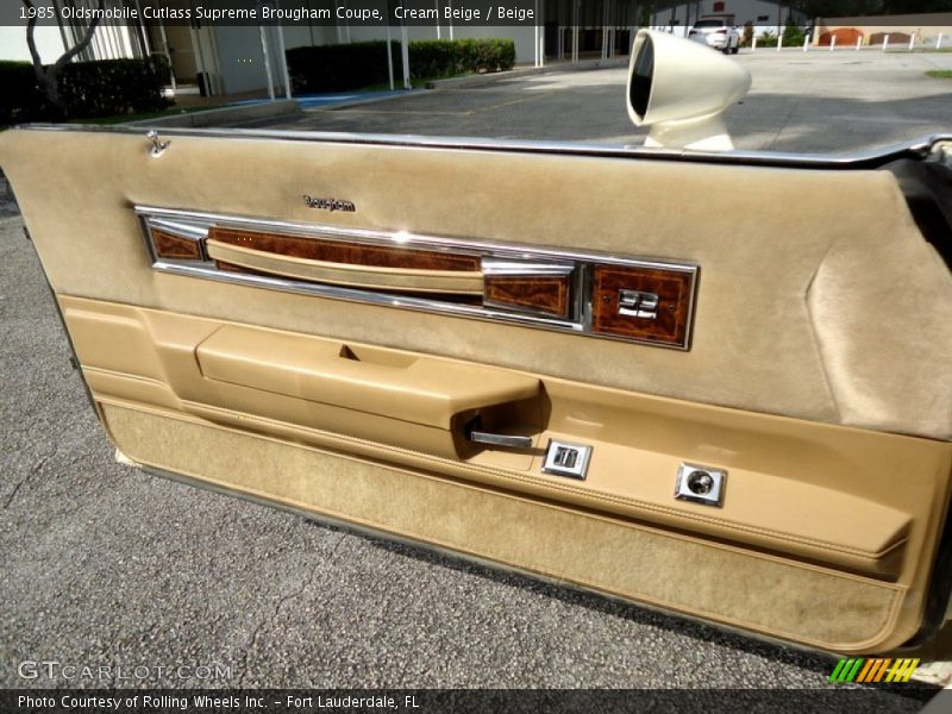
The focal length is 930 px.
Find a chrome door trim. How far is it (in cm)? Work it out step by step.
Pixel: (428, 244)
Endpoints: (143, 235), (695, 301)
Size in pixels = √((695 - 143)² + (301 - 235)²) = 556 px
Actual size ≈ 66.9 cm
Depth = focal length × actual size / size in pixels = 930 × 66.9 / 556 = 111.9 cm
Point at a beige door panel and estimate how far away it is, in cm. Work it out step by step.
Pixel: (531, 533)
Endpoints: (108, 426), (912, 628)
Size in pixels = √((912 - 108)² + (628 - 426)²) = 829 px
Actual size ≈ 103.2 cm
Depth = focal length × actual size / size in pixels = 930 × 103.2 / 829 = 115.8 cm
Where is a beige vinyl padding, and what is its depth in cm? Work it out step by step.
Pixel: (357, 375)
Endpoints: (195, 354), (533, 396)
Size in pixels = √((533 - 195)² + (396 - 354)²) = 341 px
Actual size ≈ 43.2 cm
Depth = focal length × actual size / size in pixels = 930 × 43.2 / 341 = 117.8 cm
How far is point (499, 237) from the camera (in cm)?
107.3
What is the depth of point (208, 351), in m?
1.25
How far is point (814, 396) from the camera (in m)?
0.97
